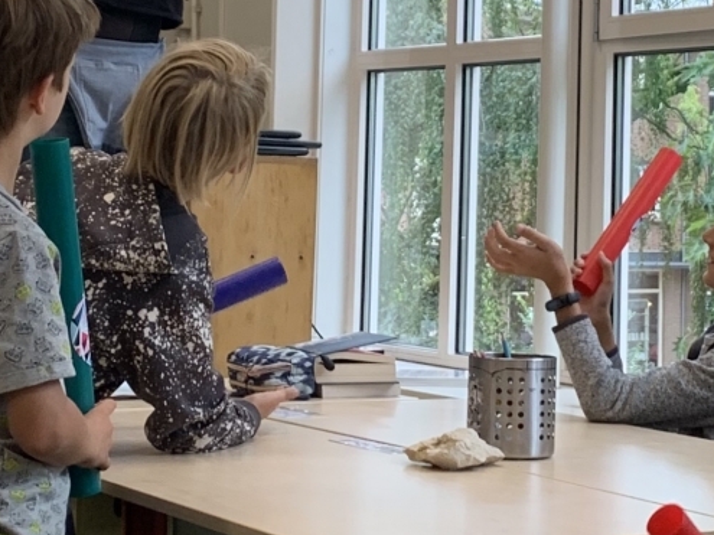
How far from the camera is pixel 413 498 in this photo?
201 centimetres

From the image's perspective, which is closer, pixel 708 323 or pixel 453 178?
pixel 708 323

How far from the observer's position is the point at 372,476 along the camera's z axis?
2173 mm

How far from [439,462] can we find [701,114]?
1.74m

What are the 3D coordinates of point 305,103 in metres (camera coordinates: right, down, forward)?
(-0.15, -0.48, 4.98)

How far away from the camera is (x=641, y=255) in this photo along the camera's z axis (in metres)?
3.90

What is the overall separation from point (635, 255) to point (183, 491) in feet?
6.83

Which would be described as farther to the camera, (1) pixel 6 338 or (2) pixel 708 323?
(2) pixel 708 323

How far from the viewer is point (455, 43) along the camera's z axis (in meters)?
4.53

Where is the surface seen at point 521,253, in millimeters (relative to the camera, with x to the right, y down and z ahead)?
(263, -23, 2733)

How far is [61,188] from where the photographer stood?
181 centimetres

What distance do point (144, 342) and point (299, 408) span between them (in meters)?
0.73

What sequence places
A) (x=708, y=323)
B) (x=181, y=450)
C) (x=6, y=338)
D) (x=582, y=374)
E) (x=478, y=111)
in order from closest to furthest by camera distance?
(x=6, y=338) < (x=181, y=450) < (x=582, y=374) < (x=708, y=323) < (x=478, y=111)

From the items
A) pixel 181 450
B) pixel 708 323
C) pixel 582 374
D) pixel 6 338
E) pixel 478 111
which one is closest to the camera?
pixel 6 338

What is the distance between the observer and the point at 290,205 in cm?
452

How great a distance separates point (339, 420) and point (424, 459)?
562mm

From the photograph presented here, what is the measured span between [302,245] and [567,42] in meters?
0.93

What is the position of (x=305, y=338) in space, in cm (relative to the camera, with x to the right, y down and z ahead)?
(-13, 18, 449)

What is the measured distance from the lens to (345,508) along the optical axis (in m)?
1.92

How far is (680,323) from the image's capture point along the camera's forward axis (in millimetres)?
3806

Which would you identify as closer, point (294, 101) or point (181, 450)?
point (181, 450)

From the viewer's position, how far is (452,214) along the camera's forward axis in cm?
461

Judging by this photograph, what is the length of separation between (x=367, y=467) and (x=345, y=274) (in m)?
2.82
